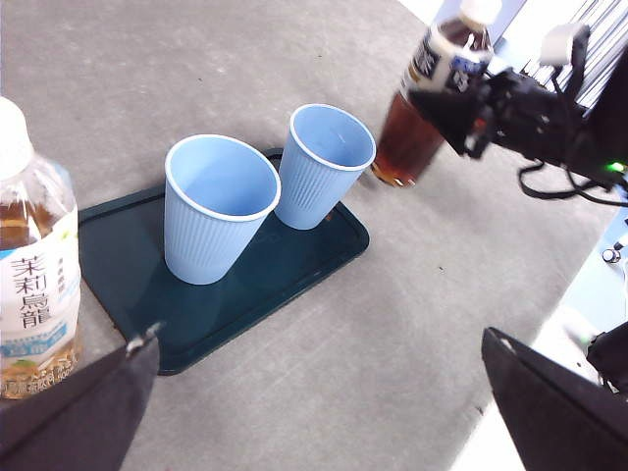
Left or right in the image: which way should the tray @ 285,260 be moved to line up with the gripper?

right

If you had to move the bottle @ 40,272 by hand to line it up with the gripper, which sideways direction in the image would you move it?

right

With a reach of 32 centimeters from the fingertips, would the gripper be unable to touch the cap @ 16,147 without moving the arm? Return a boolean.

false

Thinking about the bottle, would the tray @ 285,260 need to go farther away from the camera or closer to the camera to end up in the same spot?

closer

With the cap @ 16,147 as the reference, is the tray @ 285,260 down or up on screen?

down

